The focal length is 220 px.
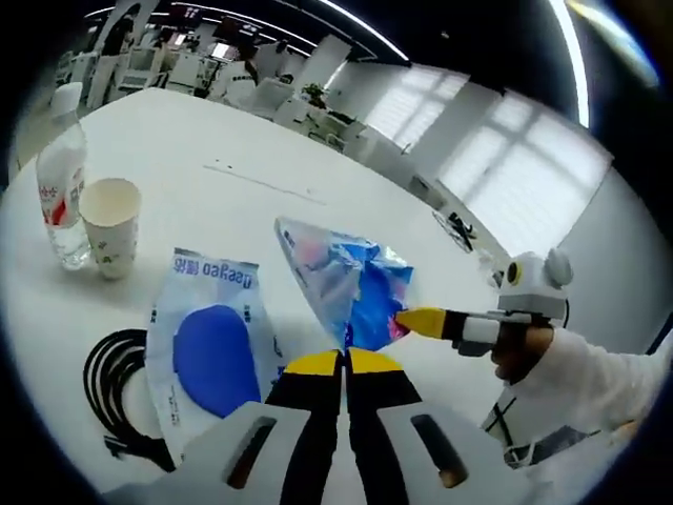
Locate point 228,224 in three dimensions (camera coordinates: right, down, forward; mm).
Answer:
(-168, -39, 293)

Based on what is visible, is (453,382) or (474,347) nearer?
(474,347)

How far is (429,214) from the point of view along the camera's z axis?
1.29m

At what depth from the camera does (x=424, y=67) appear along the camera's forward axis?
10.260 feet

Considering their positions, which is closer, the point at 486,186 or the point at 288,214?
the point at 288,214

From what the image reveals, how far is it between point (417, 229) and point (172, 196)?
82.0cm

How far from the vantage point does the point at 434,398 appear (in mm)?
271

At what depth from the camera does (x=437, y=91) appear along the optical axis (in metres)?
2.85

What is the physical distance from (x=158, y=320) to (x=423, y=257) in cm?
67.3

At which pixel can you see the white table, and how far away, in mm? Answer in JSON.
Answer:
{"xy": [262, 200], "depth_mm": 385}

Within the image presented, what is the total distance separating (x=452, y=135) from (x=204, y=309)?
3.41 metres

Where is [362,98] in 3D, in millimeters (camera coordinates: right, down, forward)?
(461, -3756, 4526)

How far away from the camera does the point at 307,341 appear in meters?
0.24

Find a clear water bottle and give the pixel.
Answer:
(58, 189)

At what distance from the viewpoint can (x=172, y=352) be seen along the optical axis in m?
0.12

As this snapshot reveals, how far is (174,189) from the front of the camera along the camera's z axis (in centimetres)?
26.3

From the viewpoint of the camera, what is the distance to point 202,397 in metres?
0.12

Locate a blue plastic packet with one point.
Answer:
(352, 289)

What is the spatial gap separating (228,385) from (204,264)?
12.3 centimetres

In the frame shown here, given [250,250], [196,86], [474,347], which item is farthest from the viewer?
[196,86]

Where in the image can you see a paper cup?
[109, 226]
